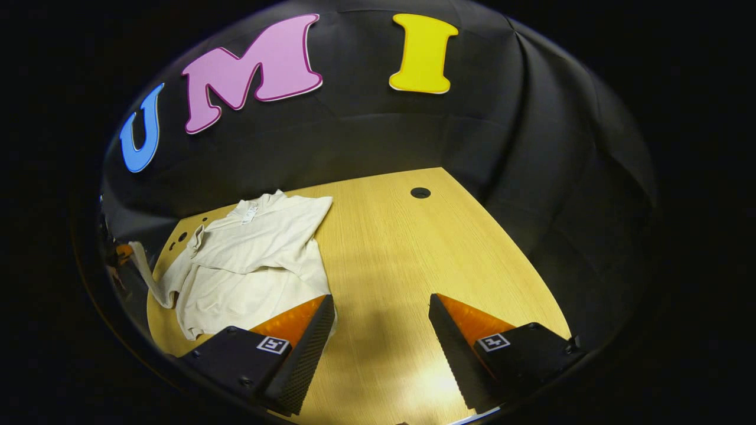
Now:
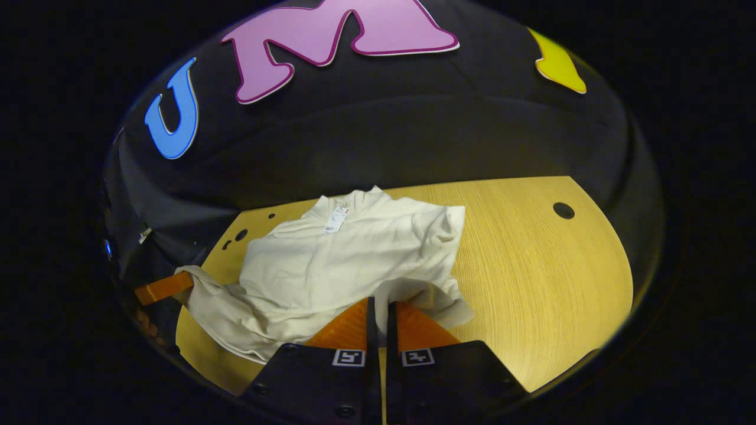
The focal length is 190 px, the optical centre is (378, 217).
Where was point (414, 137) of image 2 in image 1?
[296, 152]
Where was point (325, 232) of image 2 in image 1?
[241, 224]
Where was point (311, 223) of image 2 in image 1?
[233, 219]
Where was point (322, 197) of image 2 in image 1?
[241, 201]
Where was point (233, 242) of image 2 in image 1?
[177, 243]
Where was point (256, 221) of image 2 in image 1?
[193, 225]
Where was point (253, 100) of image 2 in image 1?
[195, 131]
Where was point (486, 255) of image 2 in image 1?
[343, 228]
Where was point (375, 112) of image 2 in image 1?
[269, 138]
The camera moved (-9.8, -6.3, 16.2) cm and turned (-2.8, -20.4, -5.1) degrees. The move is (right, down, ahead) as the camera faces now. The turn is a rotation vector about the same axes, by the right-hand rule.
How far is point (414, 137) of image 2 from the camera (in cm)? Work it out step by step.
Same point in image 1: (296, 152)
Lens distortion: too large to triangulate
Estimated depth: about 31.7 cm
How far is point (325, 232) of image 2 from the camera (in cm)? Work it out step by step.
Same point in image 1: (241, 224)
Lens distortion: too large to triangulate
Estimated depth: about 37.8 cm
